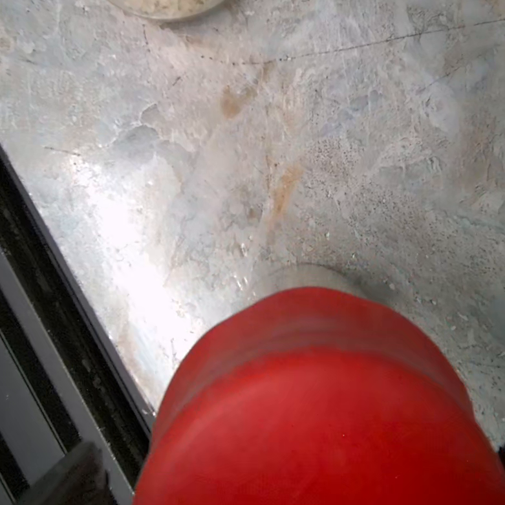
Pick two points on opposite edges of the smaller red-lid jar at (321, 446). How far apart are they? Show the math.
Real size ~ 5.6 cm
Opposite edges: (150, 446), (491, 446)
Size in pixels = 491 - 150 = 341 px
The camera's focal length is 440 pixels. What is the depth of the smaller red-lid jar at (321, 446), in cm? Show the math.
Distance = focal length * real size / size in pixels = 440 * 5.6 / 341 = 7.2 cm
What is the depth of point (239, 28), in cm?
19.7
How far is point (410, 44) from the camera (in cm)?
19.7
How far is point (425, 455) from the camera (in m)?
0.07
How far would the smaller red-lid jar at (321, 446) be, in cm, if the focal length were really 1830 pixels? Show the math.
Distance = focal length * real size / size in pixels = 1830 * 5.6 / 341 = 30.1 cm
